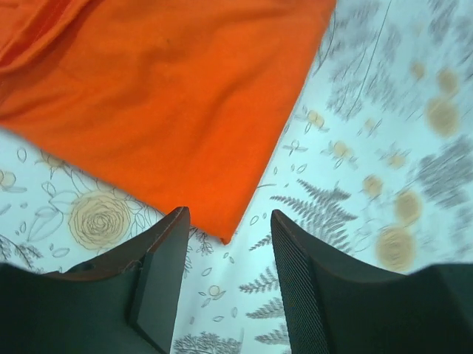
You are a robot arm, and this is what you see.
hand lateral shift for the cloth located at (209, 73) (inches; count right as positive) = -0.6
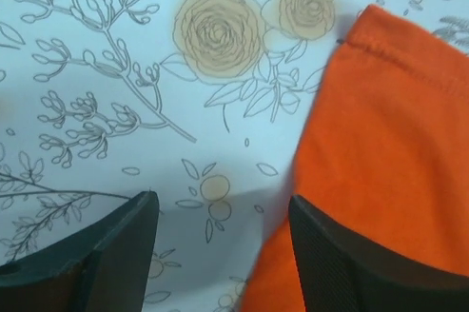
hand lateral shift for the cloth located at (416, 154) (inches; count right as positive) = 3.6
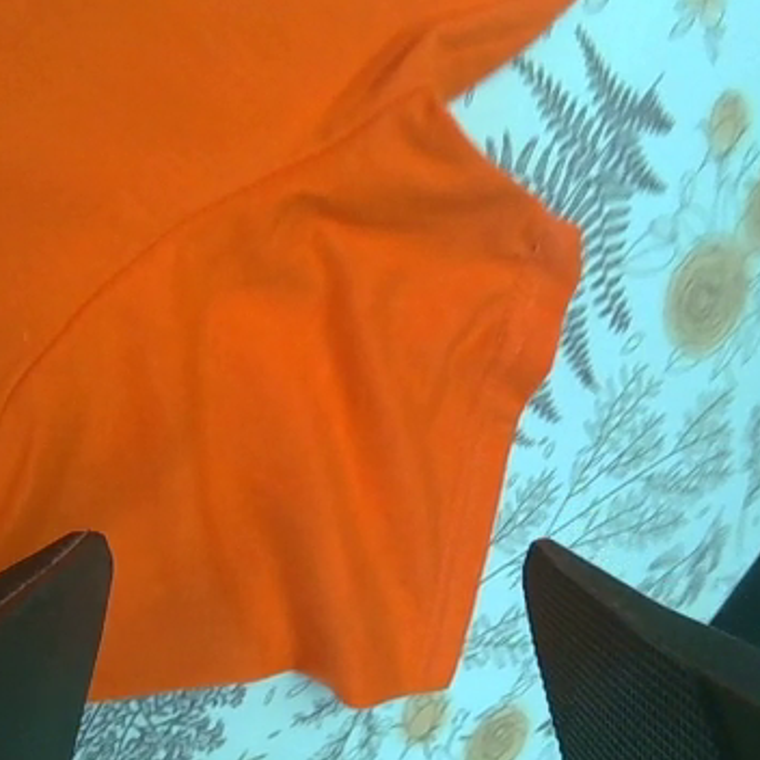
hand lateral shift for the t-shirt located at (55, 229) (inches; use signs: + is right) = -2.3
